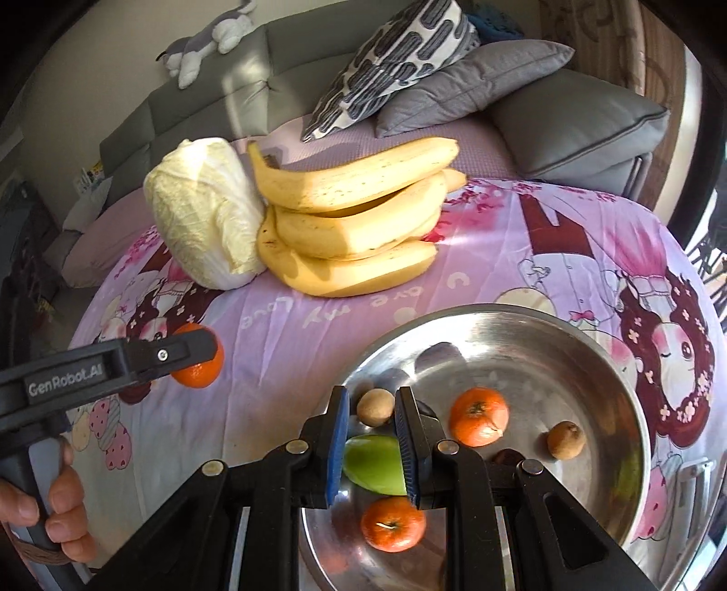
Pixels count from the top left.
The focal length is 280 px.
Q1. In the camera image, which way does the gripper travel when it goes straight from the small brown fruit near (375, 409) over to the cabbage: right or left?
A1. left

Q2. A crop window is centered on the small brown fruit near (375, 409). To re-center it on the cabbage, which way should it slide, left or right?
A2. left

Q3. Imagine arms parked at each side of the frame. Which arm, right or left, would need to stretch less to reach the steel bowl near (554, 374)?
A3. right

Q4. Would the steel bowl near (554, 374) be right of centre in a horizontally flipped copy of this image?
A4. no

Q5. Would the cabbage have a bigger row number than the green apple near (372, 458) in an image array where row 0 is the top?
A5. no

